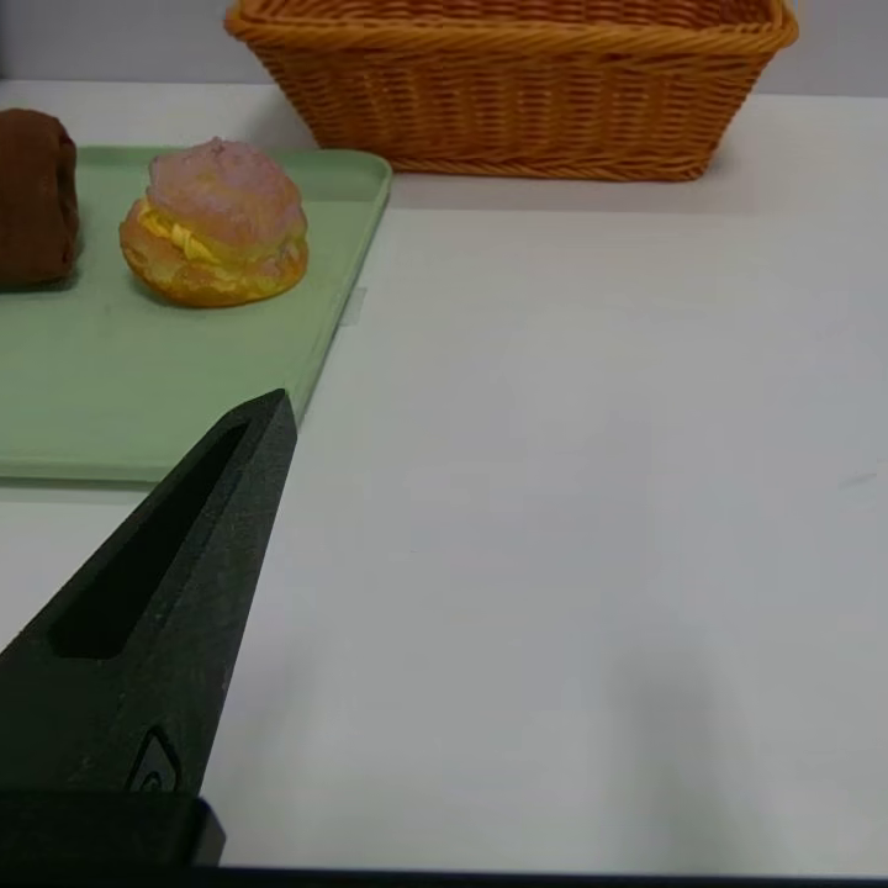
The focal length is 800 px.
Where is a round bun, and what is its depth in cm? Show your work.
Location: (217, 223)
Endpoints: (122, 247), (300, 203)
Size in the image = sqrt((300 - 122)**2 + (247 - 203)**2) = 183 px
Actual size ~ 7.5 cm
Depth = focal length * actual size / size in the image = 800 * 7.5 / 183 = 32.8 cm
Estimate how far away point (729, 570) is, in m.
0.242
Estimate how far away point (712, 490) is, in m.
0.268
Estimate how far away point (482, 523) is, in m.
0.256
